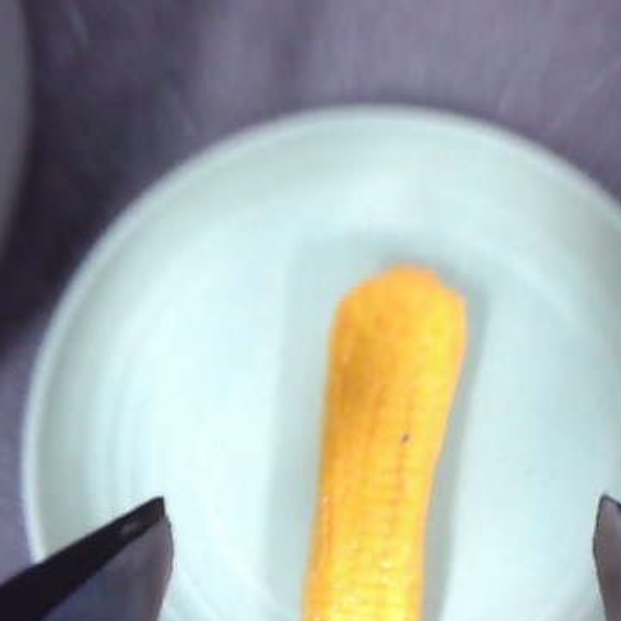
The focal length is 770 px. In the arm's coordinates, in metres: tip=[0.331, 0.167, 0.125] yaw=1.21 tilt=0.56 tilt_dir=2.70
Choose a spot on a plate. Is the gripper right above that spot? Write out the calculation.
Plate: at (183, 365)
Where the gripper would land: (367, 516)
Offset right in the image ≈ -0.058 m
Offset up in the image ≈ 0.046 m
Image right, in the arm's axes = (cos(yaw), sin(yaw)) = (cos(1.21), sin(1.21)) = (0.353, 0.936)
Image up, in the arm's axes = (-sin(yaw), cos(yaw)) = (-0.936, 0.353)
Move = offset right × image right + offset up × image up = -0.058 × (0.353, 0.936) + 0.046 × (-0.936, 0.353) = (-0.064, -0.038) m
New position = tip + move = (0.331, 0.167) + (-0.064, -0.038) = (0.267, 0.129) m
Distance to move = √((-0.064)² + (-0.038)²) = 0.074 m
Lined up (within 0.02 m)? 0.074 ≥ 0.02, so no
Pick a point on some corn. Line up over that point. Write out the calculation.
Corn: at (399, 325)
Where the gripper would land: (367, 516)
Offset right in the image ≈ 0.007 m
Offset up in the image ≈ 0.052 m
Image right, in the arm's axes = (cos(yaw), sin(yaw)) = (cos(1.21), sin(1.21)) = (0.353, 0.936)
Image up, in the arm's axes = (-sin(yaw), cos(yaw)) = (-0.936, 0.353)
Move = offset right × image right + offset up × image up = 0.007 × (0.353, 0.936) + 0.052 × (-0.936, 0.353) = (-0.046, 0.025) m
New position = tip + move = (0.331, 0.167) + (-0.046, 0.025) = (0.285, 0.192) m
Distance to move = √((-0.046)² + 0.025²) = 0.052 m
Lined up before the move (within 0.02 m)? 0.052 ≥ 0.02, so no
